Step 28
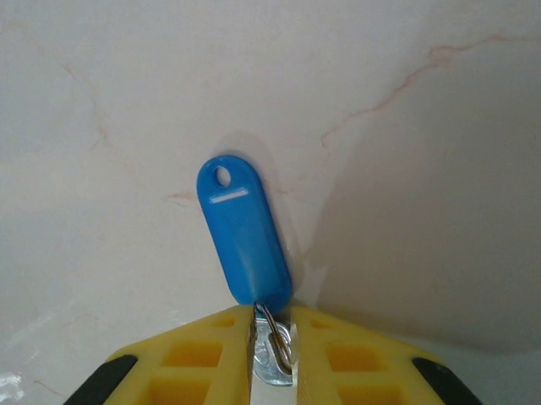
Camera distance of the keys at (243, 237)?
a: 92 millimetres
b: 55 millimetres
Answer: a
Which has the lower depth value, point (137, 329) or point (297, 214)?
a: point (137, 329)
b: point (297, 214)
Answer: b
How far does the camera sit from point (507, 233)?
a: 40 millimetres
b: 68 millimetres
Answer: b
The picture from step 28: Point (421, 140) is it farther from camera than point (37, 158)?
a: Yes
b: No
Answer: b
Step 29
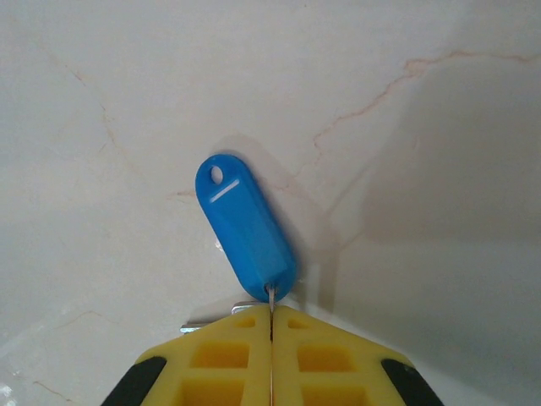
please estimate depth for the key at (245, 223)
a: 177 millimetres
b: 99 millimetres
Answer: b
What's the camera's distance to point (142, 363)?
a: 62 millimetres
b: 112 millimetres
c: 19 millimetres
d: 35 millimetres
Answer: a
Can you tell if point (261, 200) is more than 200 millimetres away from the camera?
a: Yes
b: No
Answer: b
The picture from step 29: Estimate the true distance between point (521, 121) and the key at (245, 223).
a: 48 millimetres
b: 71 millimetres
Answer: b
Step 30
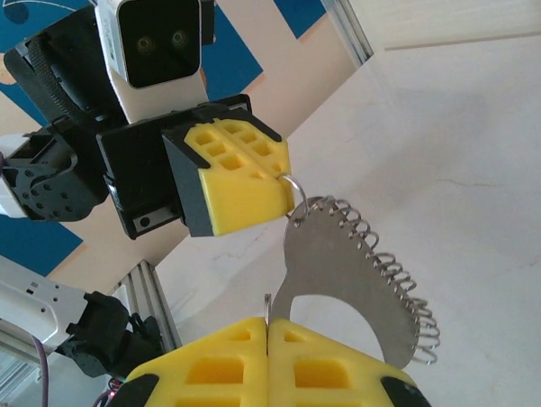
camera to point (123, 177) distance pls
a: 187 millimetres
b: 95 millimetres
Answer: a
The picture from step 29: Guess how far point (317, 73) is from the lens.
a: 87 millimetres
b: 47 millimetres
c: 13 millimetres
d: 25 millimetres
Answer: a
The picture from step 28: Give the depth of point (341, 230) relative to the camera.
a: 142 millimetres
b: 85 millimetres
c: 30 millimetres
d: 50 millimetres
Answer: b
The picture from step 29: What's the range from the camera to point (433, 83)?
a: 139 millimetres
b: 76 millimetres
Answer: b
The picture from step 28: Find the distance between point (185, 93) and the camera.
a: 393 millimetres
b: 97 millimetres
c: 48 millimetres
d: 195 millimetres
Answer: b
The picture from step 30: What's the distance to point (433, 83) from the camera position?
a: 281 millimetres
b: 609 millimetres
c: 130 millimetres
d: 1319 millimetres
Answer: b
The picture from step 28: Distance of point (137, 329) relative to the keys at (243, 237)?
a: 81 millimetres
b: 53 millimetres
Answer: a
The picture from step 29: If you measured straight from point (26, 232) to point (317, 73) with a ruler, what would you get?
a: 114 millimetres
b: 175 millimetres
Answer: b
